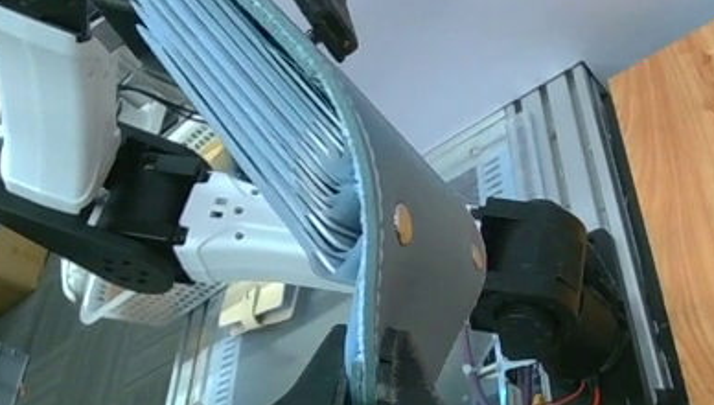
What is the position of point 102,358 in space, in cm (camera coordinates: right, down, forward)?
(-96.3, 59.4, 304.7)

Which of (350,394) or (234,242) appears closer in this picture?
(350,394)

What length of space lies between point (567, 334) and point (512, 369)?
0.440 feet

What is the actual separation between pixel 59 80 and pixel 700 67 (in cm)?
50.4

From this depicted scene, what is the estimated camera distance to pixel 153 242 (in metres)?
0.515

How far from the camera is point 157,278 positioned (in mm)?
532

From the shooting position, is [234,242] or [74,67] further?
[234,242]

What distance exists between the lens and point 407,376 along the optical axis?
0.113 m

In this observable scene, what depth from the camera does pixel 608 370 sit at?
538mm

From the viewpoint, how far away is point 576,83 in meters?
0.748

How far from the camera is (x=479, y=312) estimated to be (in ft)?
1.592

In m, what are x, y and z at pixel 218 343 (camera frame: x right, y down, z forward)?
(-0.162, 0.167, 0.941)

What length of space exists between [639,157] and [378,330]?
0.567m

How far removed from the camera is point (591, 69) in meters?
0.766

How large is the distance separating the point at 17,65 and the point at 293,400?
0.346 meters

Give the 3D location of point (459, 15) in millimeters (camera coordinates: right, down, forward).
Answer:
(95, -171, 732)

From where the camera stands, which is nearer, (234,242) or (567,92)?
(234,242)

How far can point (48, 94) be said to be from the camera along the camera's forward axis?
0.414 m

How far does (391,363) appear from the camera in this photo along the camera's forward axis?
12.0 cm

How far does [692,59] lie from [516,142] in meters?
0.177

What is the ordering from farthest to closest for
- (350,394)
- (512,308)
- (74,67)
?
(512,308) → (74,67) → (350,394)

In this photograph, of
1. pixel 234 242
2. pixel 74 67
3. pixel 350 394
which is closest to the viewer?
pixel 350 394

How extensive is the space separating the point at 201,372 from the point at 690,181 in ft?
1.944
